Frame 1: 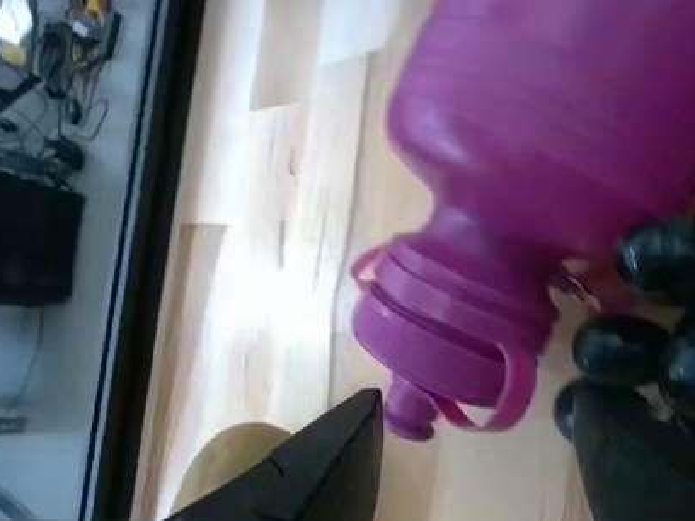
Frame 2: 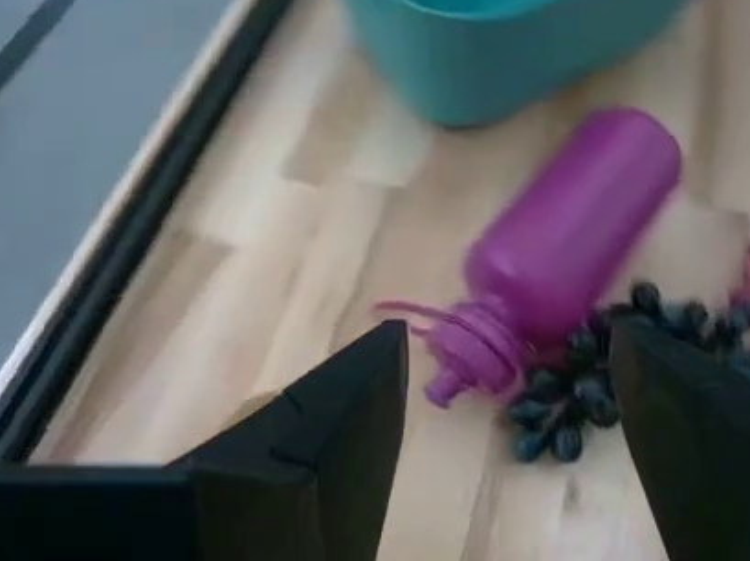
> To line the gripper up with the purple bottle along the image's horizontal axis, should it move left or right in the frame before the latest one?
right
